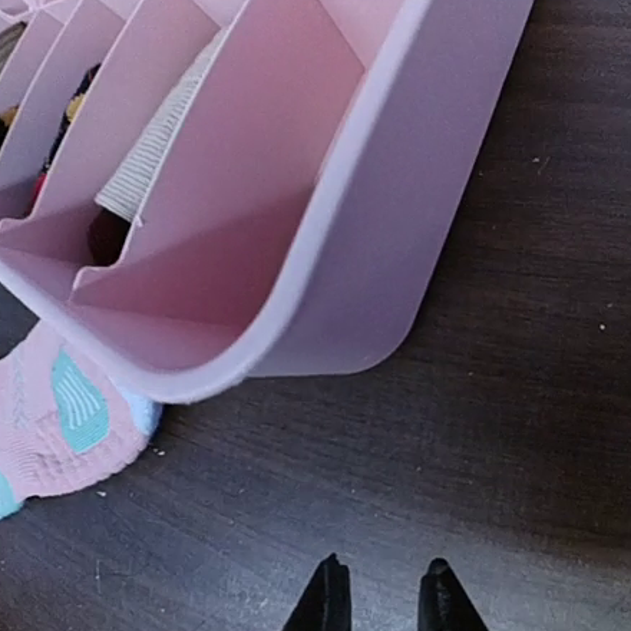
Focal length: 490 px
Report fingertip-to-sock near (35,423) range.
Answer: 206 mm.
Alignment to the pink divided tray near (309,82), two components please: lateral and vertical.
Answer: 23 mm to the left and 99 mm up.
Is the pink divided tray near (309,82) beyond where the jaws end up after a 40 mm advance along their pointing direction? True or false?
Answer: True.
